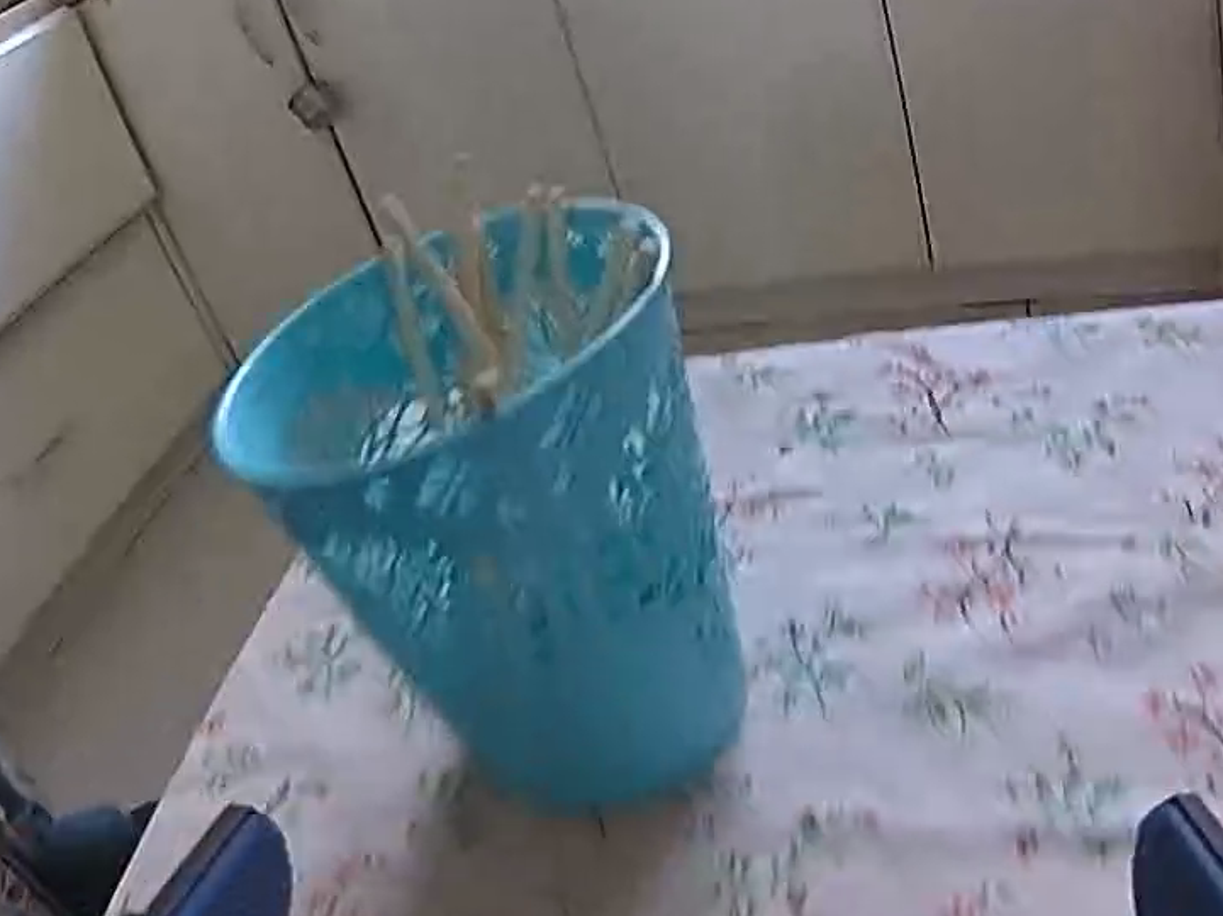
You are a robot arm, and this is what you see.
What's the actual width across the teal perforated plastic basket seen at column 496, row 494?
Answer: The estimated width of the teal perforated plastic basket seen at column 496, row 494 is 11 cm.
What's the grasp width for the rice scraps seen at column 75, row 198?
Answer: No rice scraps in view, so I can't say.
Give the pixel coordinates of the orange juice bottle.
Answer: I can't find the orange juice bottle in this picture.
